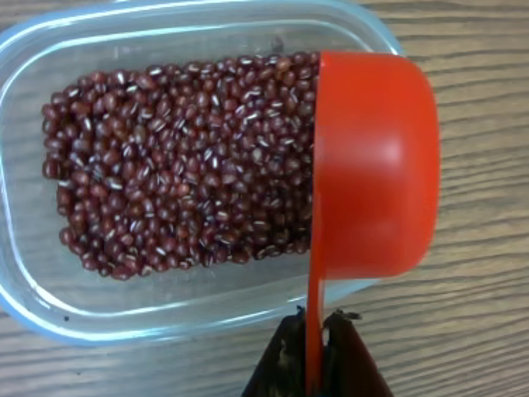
shift to point the jaws at the scoop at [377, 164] ... right: 11mm, up: 31mm
TCP to the scoop along tool axis ... 21mm
